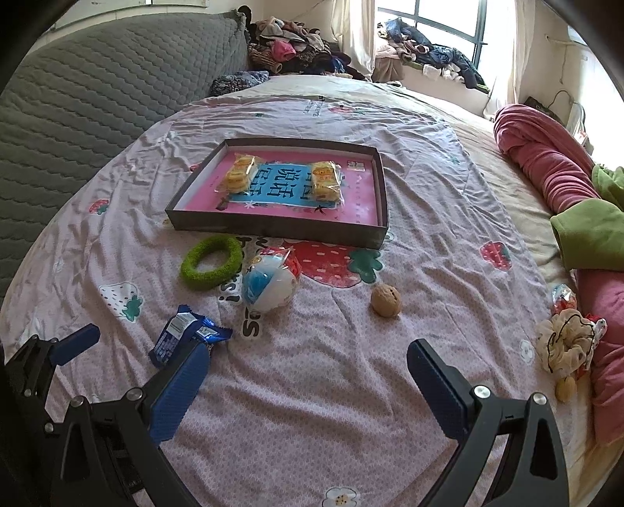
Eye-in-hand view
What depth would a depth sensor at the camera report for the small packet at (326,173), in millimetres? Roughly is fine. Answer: 333 millimeters
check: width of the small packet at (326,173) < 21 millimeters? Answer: no
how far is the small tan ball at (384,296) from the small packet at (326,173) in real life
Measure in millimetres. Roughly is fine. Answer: 209 millimeters
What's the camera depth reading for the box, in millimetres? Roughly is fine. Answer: 274 millimeters
